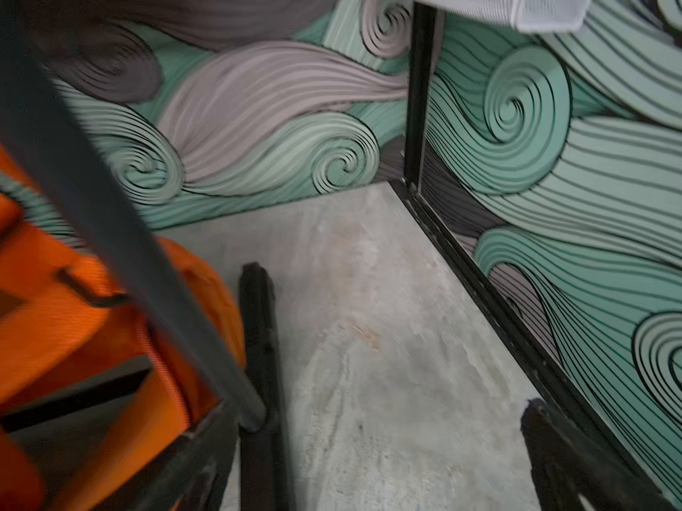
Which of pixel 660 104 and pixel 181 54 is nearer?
pixel 660 104

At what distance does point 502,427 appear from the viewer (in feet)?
0.92

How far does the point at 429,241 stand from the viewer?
0.46m

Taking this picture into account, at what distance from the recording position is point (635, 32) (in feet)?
0.65

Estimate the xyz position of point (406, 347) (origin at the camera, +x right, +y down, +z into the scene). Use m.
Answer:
(0.083, 0.105, 0.344)

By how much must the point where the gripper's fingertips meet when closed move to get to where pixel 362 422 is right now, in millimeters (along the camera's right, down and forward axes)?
(13, 109, 199)

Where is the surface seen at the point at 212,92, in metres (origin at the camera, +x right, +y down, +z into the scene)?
(-0.200, -0.242, 0.479)

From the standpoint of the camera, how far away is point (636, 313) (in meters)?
0.23

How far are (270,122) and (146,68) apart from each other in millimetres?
177

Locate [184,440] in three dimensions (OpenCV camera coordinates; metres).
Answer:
(-0.041, 0.046, 0.083)

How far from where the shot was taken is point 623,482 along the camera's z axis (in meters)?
0.05

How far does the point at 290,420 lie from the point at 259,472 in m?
0.06

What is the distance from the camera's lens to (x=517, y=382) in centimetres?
29.9

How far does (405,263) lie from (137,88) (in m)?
0.47

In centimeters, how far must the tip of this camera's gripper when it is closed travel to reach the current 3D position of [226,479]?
5.2

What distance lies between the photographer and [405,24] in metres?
0.47

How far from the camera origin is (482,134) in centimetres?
39.0

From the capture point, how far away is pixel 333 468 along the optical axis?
270 millimetres

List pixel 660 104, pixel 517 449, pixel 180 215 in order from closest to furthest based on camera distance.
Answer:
pixel 660 104 < pixel 517 449 < pixel 180 215

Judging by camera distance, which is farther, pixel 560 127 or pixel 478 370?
pixel 478 370

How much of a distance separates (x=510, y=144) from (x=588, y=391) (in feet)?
0.94

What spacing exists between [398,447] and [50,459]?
1.059ft

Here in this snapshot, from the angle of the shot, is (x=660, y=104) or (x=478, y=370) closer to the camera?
(x=660, y=104)

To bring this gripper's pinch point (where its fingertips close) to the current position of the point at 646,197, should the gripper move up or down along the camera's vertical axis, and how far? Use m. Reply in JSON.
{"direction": "up", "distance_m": 0.095}

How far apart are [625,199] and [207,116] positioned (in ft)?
1.86

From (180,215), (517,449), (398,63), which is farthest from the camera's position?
(180,215)

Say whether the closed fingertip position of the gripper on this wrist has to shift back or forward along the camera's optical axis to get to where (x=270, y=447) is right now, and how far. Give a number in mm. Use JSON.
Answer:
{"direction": "forward", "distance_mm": 155}
